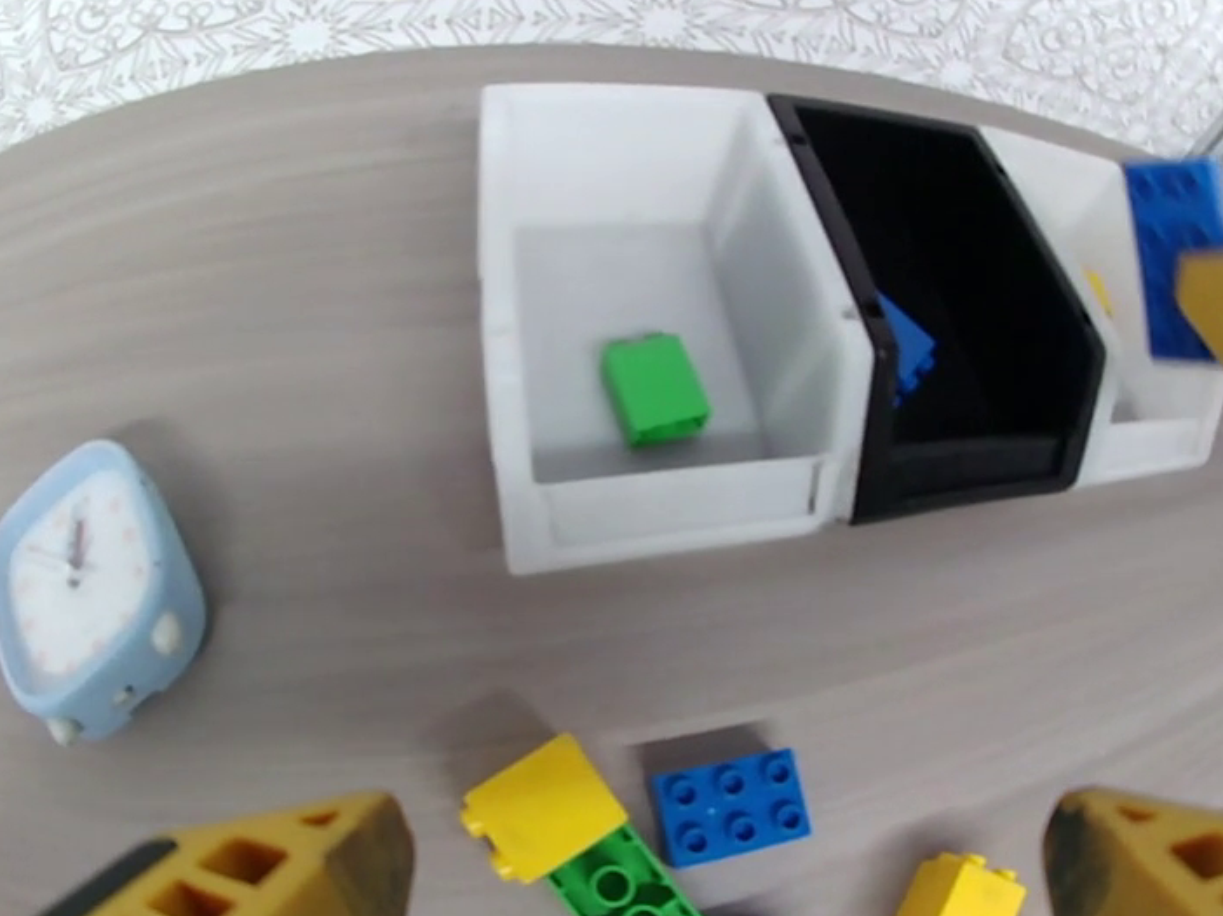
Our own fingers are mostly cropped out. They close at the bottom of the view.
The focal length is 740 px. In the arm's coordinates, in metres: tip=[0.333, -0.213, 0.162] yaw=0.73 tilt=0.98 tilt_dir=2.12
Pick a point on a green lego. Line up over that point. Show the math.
Green lego: pixel (619, 890)
Spot straight below the gripper: (604, 843)
Offset right in the image ≈ 0.006 m
Offset up in the image ≈ -0.016 m
Image right, in the arm's axes = (cos(yaw), sin(yaw)) = (cos(0.73), sin(0.73)) = (0.745, 0.667)
Image up, in the arm's axes = (-sin(yaw), cos(yaw)) = (-0.667, 0.745)
Move = offset right × image right + offset up × image up = 0.006 × (0.745, 0.667) + (-0.016) × (-0.667, 0.745) = (0.015, -0.008) m
Target = tip + move = (0.333, -0.213) + (0.015, -0.008) = (0.348, -0.221) m
Distance to move = √(0.015² + (-0.008)²) = 0.017 m
Lined up already (within 0.02 m)? 0.017 < 0.02, so yes
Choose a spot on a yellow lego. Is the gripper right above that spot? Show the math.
Yellow lego: pixel (546, 808)
Spot straight below the gripper: (604, 843)
Offset right in the image ≈ -0.019 m
Offset up in the image ≈ 0.009 m
Image right, in the arm's axes = (cos(yaw), sin(yaw)) = (cos(0.73), sin(0.73)) = (0.745, 0.667)
Image up, in the arm's axes = (-sin(yaw), cos(yaw)) = (-0.667, 0.745)
Move = offset right × image right + offset up × image up = -0.019 × (0.745, 0.667) + 0.009 × (-0.667, 0.745) = (-0.020, -0.006) m
Target = tip + move = (0.333, -0.213) + (-0.020, -0.006) = (0.313, -0.219) m
Distance to move = √((-0.020)² + (-0.006)²) = 0.021 m
Lined up (within 0.02 m)? 0.021 ≥ 0.02, so no
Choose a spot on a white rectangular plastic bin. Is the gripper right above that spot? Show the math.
White rectangular plastic bin: pixel (643, 209)
Spot straight below the gripper: (604, 843)
Offset right in the image ≈ -0.001 m
Offset up in the image ≈ 0.265 m
Image right, in the arm's axes = (cos(yaw), sin(yaw)) = (cos(0.73), sin(0.73)) = (0.745, 0.667)
Image up, in the arm's axes = (-sin(yaw), cos(yaw)) = (-0.667, 0.745)
Move = offset right × image right + offset up × image up = -0.001 × (0.745, 0.667) + 0.265 × (-0.667, 0.745) = (-0.178, 0.197) m
Target = tip + move = (0.333, -0.213) + (-0.178, 0.197) = (0.155, -0.016) m
Distance to move = √((-0.178)² + 0.197²) = 0.266 m
Lined up (within 0.02 m)? 0.266 ≥ 0.02, so no
